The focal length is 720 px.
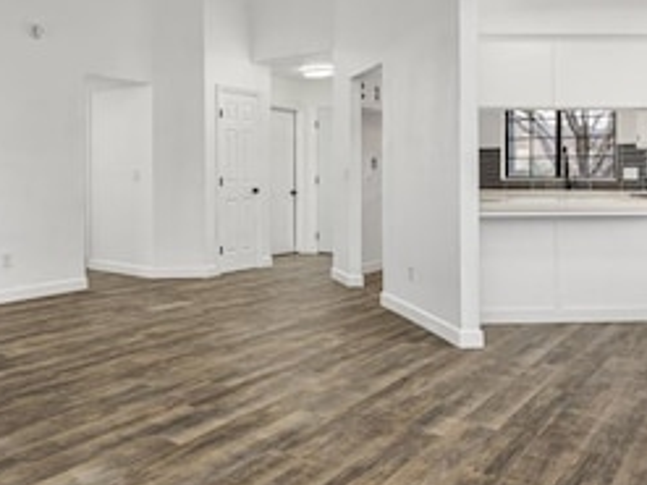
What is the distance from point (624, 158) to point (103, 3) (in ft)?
17.4

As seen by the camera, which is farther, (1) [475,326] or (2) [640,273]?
(2) [640,273]

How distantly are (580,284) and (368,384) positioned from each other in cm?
256

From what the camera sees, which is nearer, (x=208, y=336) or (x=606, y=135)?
(x=208, y=336)

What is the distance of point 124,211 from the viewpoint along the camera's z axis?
7829mm

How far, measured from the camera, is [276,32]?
8234mm

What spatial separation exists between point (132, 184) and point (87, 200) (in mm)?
908

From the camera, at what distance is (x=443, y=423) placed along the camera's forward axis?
136 inches

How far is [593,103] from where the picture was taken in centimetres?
591

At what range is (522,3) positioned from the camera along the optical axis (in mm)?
5689

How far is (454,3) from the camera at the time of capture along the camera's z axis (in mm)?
4772

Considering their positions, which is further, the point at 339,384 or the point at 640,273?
the point at 640,273

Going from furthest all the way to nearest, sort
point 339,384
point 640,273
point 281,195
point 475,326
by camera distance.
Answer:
point 281,195
point 640,273
point 475,326
point 339,384

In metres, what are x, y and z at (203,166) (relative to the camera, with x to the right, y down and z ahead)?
(-1.34, -0.83, 7.63)

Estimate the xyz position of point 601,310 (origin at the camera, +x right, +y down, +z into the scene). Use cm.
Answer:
(197, 47, 595)

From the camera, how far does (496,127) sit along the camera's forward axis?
23.8 feet

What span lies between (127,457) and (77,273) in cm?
413

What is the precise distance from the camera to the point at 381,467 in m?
2.90

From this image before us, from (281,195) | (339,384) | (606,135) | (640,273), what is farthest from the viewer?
(281,195)

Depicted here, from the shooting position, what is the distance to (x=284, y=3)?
8153 millimetres

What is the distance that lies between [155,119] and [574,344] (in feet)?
14.8

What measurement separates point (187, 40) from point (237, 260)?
8.51ft

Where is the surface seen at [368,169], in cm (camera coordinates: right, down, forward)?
(42, -83, 809)
